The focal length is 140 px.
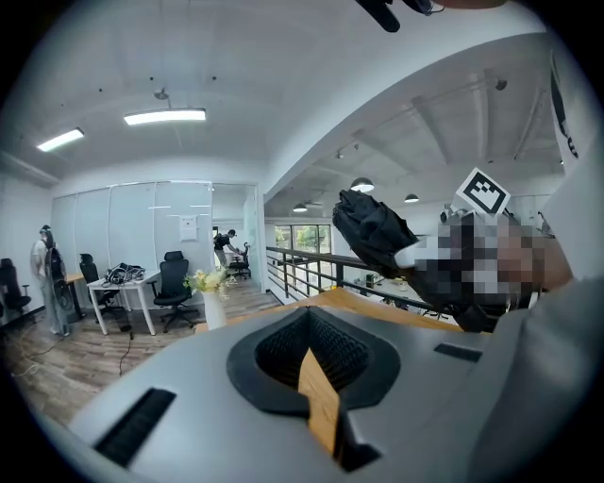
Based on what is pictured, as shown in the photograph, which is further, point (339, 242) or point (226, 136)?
point (339, 242)

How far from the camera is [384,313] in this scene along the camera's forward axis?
2.279 ft

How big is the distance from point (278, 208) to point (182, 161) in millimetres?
4136

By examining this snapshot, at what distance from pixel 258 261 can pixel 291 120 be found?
8.937 feet

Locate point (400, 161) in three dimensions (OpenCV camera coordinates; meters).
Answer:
(3.206, -2.565, 3.824)

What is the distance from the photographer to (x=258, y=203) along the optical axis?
2.891m

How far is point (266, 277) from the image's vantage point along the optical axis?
9.600 ft

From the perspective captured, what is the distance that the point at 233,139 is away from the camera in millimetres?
2553

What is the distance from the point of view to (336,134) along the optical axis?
1189mm

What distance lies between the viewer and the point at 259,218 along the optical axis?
2899mm

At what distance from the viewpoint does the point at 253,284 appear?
344.6 cm

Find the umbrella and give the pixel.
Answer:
[373,231]

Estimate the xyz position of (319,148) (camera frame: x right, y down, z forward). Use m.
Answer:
(0.179, -1.015, 1.427)

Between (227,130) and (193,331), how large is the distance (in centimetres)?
365.4

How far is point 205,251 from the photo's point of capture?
2351 millimetres

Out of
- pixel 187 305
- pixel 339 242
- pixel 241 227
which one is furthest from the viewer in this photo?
pixel 339 242

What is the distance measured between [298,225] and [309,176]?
2443 mm

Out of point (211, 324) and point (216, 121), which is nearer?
point (211, 324)
